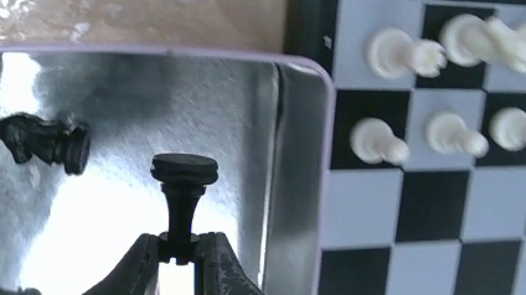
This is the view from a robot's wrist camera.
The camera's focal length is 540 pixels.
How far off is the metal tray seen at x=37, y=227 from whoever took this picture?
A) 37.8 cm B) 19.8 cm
B
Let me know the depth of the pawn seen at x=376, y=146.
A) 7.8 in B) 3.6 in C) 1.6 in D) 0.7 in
A
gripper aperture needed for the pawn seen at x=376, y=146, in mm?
15 mm
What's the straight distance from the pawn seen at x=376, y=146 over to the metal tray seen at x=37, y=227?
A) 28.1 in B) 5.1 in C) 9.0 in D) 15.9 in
B
